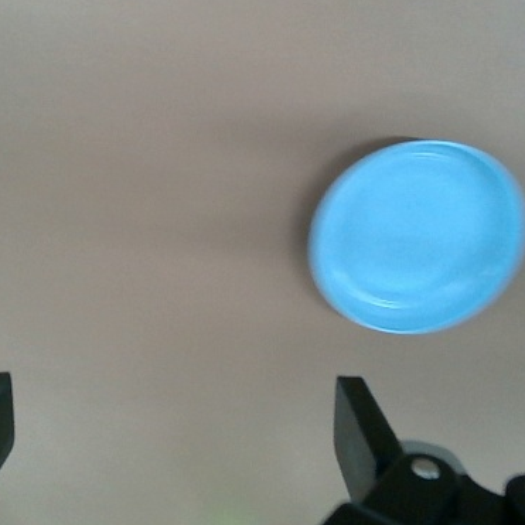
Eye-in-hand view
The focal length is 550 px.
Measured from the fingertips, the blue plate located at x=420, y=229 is 42.0 centimeters away.
